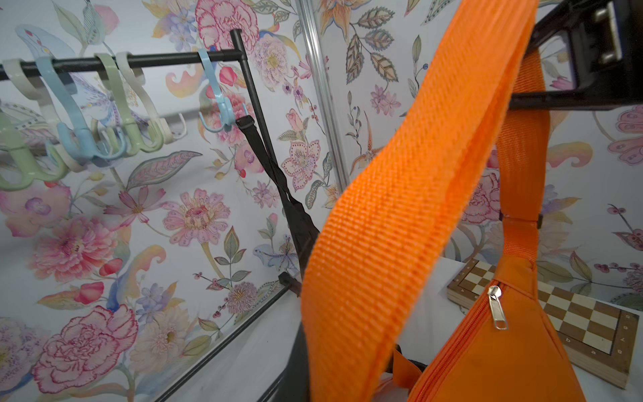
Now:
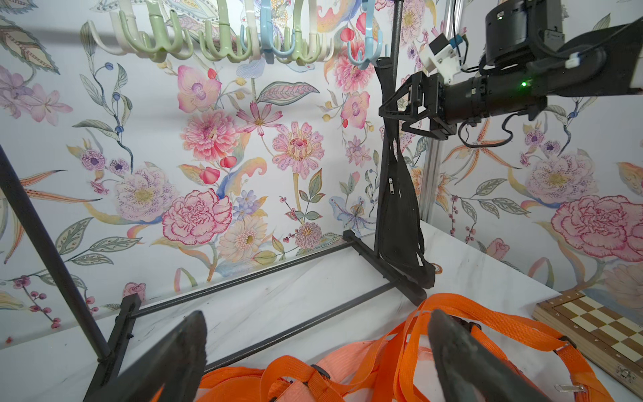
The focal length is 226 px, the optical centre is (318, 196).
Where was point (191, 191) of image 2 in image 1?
[68, 321]
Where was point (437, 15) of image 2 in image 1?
[299, 50]
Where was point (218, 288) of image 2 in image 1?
out of view
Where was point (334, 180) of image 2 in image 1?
[250, 231]
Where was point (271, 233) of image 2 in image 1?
[196, 317]
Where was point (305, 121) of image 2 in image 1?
[196, 187]
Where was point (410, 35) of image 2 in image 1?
[280, 74]
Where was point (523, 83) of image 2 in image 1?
moved
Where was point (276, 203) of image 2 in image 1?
[191, 283]
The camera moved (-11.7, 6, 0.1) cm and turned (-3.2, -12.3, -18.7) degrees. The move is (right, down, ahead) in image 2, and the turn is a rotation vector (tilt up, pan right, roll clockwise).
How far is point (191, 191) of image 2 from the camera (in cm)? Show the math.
Match in image 1: (68, 321)
Lens distortion: small, but non-square pixels can throw off triangulation
Estimated depth ~ 52.7 cm
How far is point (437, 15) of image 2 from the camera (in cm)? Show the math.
Match in image 1: (299, 50)
Lens distortion: small, but non-square pixels can throw off triangulation
Estimated depth ~ 66.5 cm
